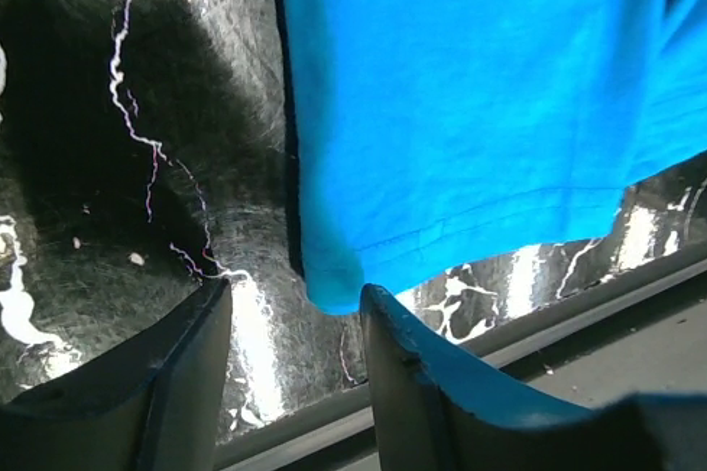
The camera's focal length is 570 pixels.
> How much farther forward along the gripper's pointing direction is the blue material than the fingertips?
About 1.9 inches.
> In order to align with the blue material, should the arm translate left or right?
Right.
